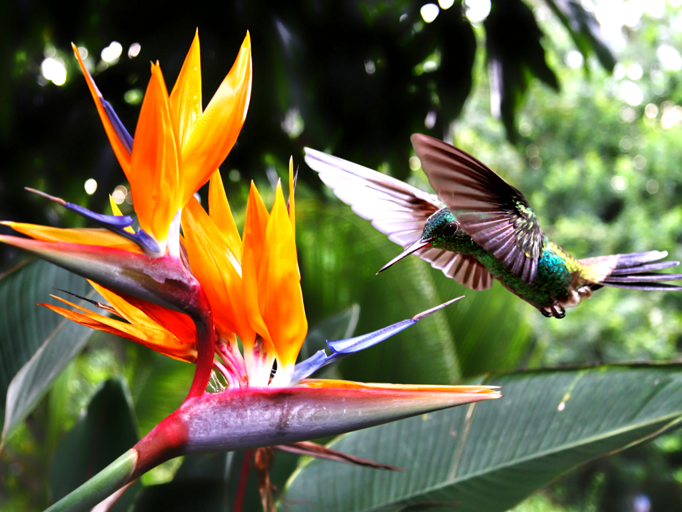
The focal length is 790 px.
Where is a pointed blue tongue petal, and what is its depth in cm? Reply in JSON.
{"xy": [359, 343], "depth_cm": 36.3}
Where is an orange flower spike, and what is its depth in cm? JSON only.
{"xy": [282, 290], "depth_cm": 38.5}
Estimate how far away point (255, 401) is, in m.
0.356
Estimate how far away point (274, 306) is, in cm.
39.0
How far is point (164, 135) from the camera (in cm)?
36.0
